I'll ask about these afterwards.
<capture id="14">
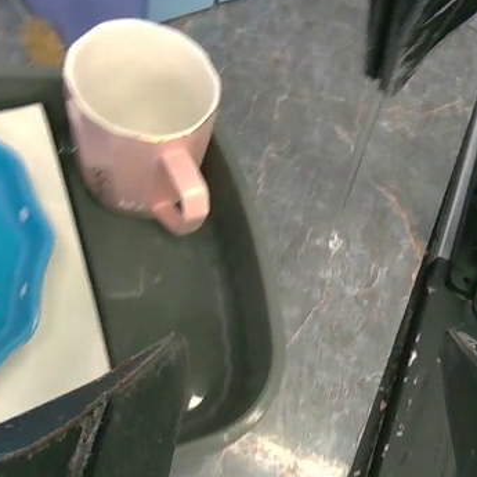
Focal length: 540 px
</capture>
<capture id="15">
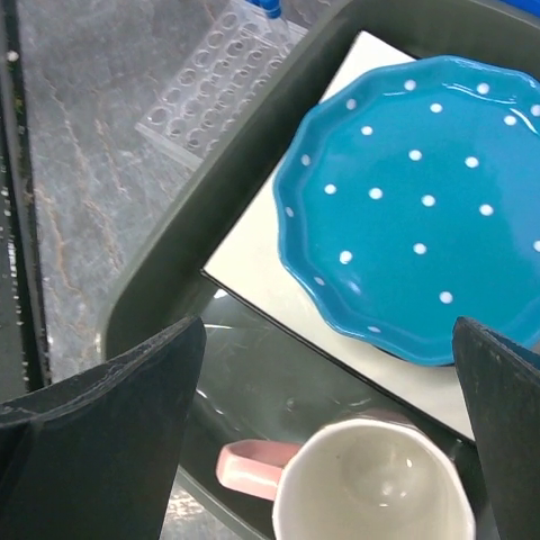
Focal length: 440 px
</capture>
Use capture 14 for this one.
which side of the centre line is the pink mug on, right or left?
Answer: left
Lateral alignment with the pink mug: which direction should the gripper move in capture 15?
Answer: right
